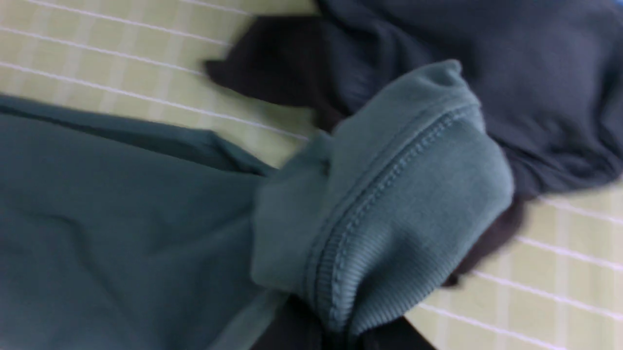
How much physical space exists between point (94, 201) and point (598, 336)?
43.9cm

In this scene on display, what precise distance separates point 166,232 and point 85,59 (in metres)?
0.202

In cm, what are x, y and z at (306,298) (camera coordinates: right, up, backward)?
(-0.3, -2.4, -9.3)

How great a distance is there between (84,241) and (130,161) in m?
0.079

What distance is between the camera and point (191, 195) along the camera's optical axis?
1.292 ft

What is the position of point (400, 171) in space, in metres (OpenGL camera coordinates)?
(0.018, 0.003, -0.098)

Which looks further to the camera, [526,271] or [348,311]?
[526,271]

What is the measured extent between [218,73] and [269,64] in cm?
5.0

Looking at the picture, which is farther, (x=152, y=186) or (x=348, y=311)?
(x=152, y=186)

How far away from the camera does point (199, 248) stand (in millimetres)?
373

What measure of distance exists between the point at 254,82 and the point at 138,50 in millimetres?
129

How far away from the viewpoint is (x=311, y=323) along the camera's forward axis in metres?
0.085

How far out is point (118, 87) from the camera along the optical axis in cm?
43.1

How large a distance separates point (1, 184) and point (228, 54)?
9.14 inches

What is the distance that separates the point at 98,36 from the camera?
44.5 centimetres

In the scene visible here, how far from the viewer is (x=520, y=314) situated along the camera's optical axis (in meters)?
0.361

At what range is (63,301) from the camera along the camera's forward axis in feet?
1.191

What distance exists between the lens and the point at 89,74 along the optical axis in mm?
436

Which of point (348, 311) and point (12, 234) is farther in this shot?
point (12, 234)

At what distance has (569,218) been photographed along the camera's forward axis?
38.2 cm

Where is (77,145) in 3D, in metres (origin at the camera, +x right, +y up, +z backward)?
(-0.225, 0.035, -0.410)
